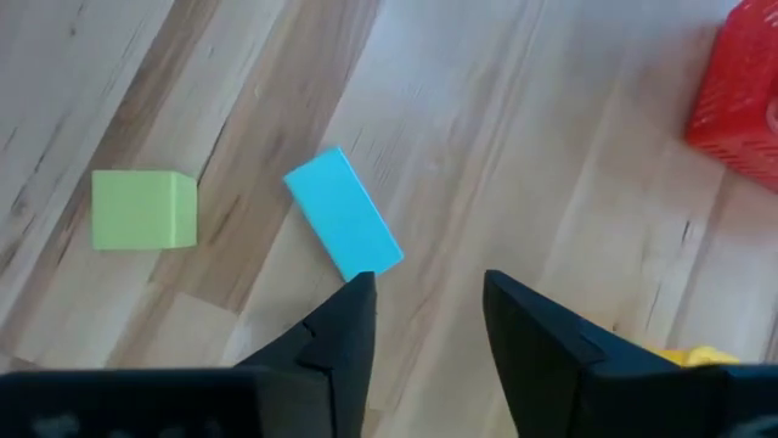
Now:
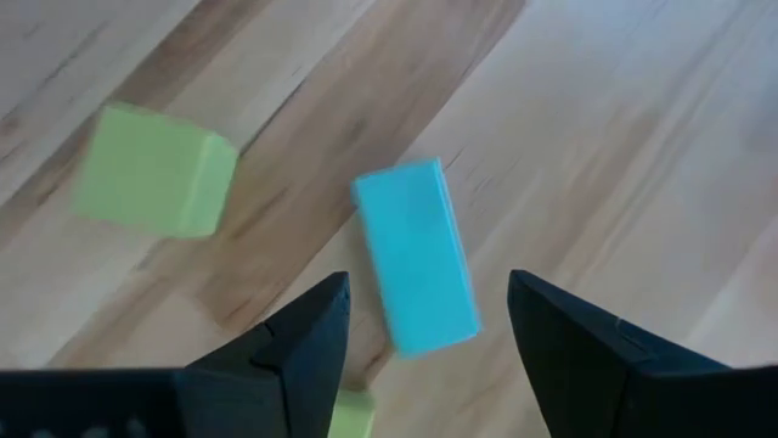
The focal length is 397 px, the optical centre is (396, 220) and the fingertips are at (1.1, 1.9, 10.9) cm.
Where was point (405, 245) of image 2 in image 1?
[332, 211]
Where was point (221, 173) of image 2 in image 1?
[189, 200]
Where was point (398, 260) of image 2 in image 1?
[330, 223]
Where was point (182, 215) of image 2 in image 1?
[171, 237]
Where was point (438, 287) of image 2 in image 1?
[364, 234]
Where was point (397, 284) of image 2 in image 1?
[334, 240]
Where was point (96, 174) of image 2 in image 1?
[104, 221]
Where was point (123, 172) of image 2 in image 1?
[121, 215]
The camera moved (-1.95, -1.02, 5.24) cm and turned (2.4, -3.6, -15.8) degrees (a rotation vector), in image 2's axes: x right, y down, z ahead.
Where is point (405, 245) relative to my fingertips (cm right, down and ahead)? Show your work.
Same point in image 1: (332, 211)
Lens distortion: small
Corrected for the turn = (332, 211) rotated by (-2.4, 3.6, 15.8) degrees = (360, 214)
Shift in x = 360 − 405 = -45 px
Pixels from centre = 360 − 396 = -36 px
Depth = (focal length × move right − pixels from centre × move ahead) ÷ shift = (397 × (-1.95) − (-36) × 5.24) ÷ (-45) = (-774.15 − (-188.64)) ÷ (-45) = -585.51 ÷ (-45) = 13.0 cm
Right of the camera = (x − centre x) × depth ÷ focal length = (405 − 396) × 13.0 ÷ 397 = 0.3 cm
Down from the camera = (y − centre y) × depth ÷ focal length = (245 − 220) × 13.0 ÷ 397 = 0.8 cm
Offset = (right, down, depth) − fingertips = (0.3, 0.8, 13.0) − (1.1, 1.9, 10.9) = (-0.8, -1.1, 2.1) cm
Between the fingers? no
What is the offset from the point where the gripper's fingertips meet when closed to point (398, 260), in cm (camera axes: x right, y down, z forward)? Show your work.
Same point in image 1: (330, 223)
Lens distortion: small
Corrected for the turn = (330, 223) rotated by (-2.4, 3.6, 15.8) degrees = (354, 225)
Shift in x = 354 − 398 = -44 px
Pixels from centre = 354 − 396 = -42 px
Depth = (focal length × move right − pixels from centre × move ahead) ÷ shift = (397 × (-1.95) − (-42) × 5.24) ÷ (-44) = (-774.15 − (-220.08)) ÷ (-44) = -554.07 ÷ (-44) = 12.6 cm
Right of the camera = (x − centre x) × depth ÷ focal length = (398 − 396) × 12.6 ÷ 397 = 0.1 cm
Down from the camera = (y − centre y) × depth ÷ focal length = (260 − 220) × 12.6 ÷ 397 = 1.3 cm
Offset = (right, down, depth) − fingertips = (0.1, 1.3, 12.6) − (1.1, 1.9, 10.9) = (-1.0, -0.6, 1.7) cm
Between the fingers? no
